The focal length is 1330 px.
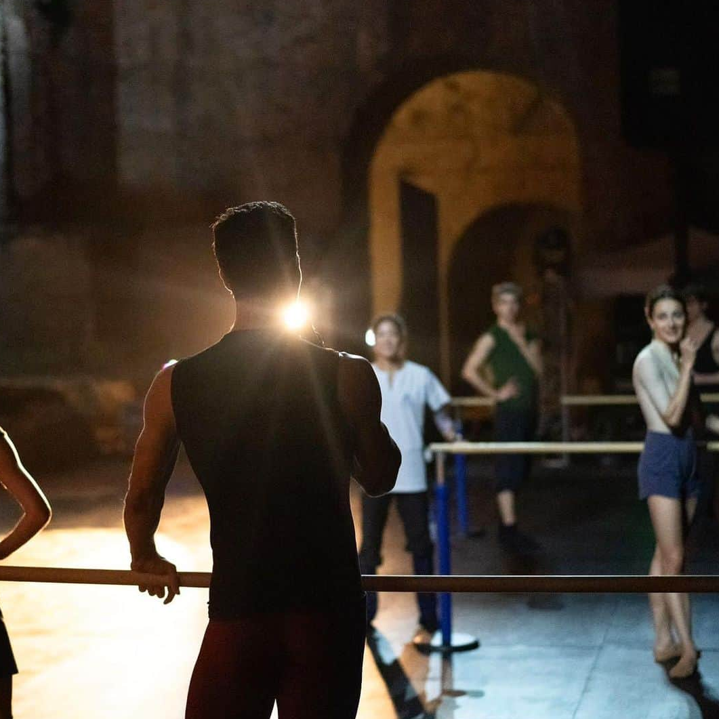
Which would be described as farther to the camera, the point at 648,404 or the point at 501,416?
the point at 501,416

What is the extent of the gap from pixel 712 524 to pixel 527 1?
23.8ft

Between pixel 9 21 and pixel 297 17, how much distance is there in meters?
3.50

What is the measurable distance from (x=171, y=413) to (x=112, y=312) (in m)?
14.0

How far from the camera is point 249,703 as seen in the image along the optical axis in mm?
2314

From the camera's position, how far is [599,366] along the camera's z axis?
50.7 ft

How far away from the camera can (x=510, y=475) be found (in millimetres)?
8493

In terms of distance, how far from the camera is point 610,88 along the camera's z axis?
1451 centimetres

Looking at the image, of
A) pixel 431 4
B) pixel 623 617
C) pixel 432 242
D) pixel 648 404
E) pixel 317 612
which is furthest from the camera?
pixel 432 242

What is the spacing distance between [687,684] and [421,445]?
1816 millimetres

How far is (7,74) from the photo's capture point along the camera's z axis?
1564 centimetres

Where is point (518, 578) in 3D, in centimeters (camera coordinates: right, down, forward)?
(34, 46, 280)

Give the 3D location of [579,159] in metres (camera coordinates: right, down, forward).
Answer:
(2.51, -2.28, 15.14)

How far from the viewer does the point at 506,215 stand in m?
18.5

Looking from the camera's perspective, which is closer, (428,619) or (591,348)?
(428,619)

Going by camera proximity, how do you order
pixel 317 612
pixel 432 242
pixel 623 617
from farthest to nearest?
pixel 432 242
pixel 623 617
pixel 317 612

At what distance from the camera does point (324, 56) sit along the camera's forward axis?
14651mm

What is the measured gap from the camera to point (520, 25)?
14403 millimetres

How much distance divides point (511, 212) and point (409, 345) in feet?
10.5

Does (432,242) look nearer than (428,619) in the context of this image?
No

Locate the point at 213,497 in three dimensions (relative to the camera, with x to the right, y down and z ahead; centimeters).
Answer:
(-26, 24, 232)

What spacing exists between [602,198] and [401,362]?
8.88 meters

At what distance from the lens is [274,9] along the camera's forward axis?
15.0m
